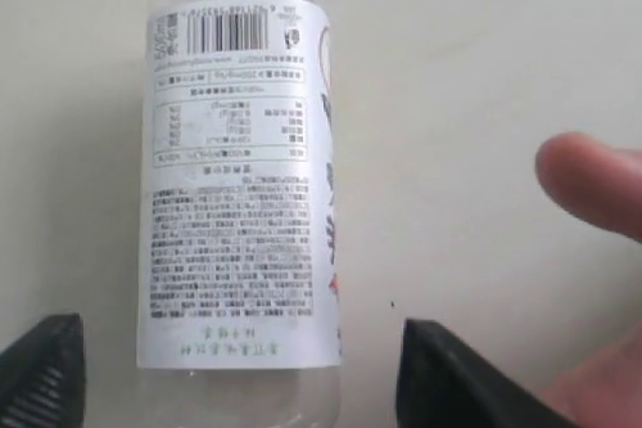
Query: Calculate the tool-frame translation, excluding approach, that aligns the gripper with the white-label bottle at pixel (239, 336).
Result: left by 0.002 meters; down by 0.027 meters
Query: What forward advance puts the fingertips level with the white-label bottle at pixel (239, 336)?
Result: 0.050 meters
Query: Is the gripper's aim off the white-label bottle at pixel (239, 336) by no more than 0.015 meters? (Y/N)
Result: N
